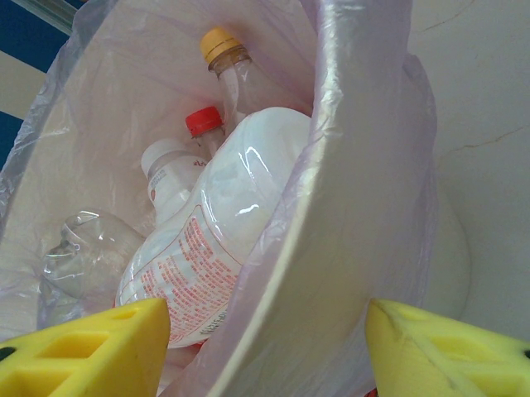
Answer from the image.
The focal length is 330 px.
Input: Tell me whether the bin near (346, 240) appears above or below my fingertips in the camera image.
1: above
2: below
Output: 1
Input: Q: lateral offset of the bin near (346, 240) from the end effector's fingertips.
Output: Right: 0.8 inches
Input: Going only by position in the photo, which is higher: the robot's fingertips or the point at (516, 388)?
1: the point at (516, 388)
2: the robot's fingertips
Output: 2
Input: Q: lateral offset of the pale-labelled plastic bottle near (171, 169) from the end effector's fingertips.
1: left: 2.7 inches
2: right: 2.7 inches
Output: 1
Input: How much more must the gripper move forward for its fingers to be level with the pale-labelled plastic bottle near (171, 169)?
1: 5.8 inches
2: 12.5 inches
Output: 1
